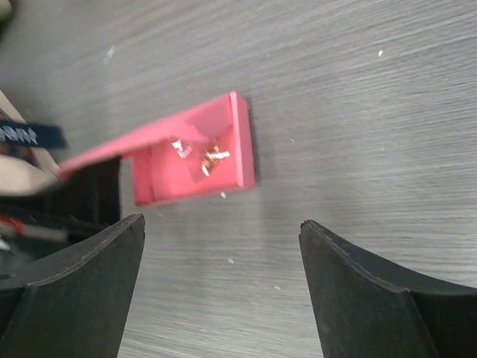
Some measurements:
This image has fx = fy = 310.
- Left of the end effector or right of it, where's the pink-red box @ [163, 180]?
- left
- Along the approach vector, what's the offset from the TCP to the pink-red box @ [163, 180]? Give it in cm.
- approx. 13.5 centimetres
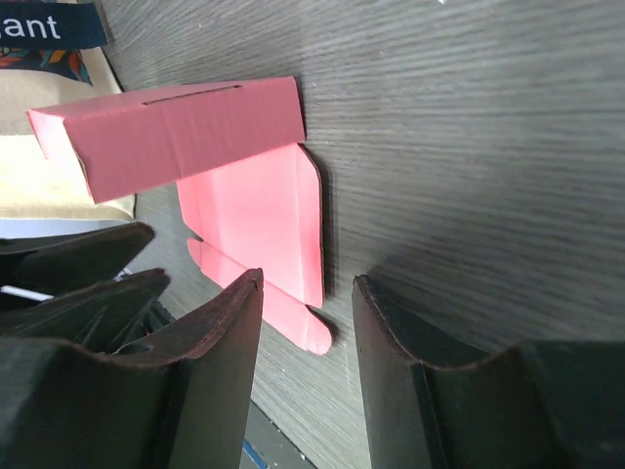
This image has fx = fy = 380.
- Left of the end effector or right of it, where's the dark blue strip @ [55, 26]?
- left
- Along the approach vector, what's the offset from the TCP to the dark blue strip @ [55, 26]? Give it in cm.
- approx. 23.3 centimetres
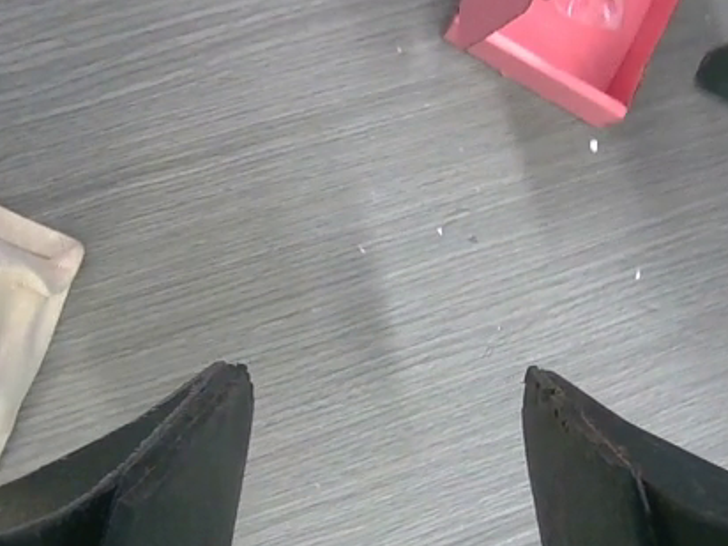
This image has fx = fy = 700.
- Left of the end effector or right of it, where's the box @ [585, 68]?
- right
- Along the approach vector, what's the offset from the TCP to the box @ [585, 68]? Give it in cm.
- approx. 19.2 centimetres
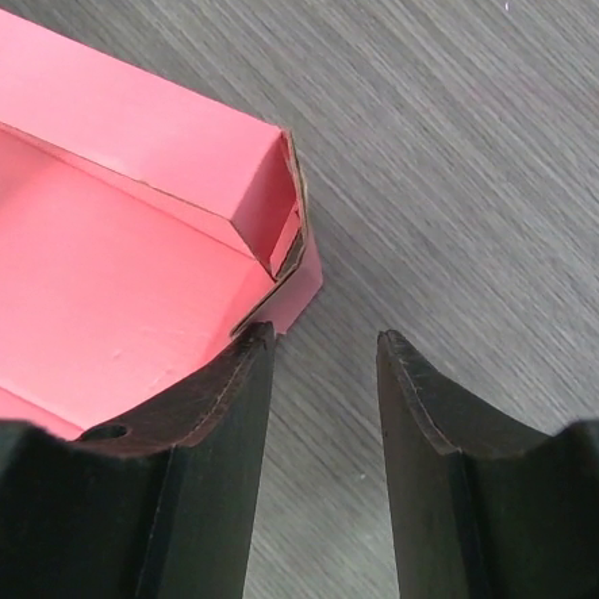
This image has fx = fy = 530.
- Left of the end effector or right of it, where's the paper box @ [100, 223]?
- left
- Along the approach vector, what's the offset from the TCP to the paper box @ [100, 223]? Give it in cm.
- approx. 5.1 centimetres
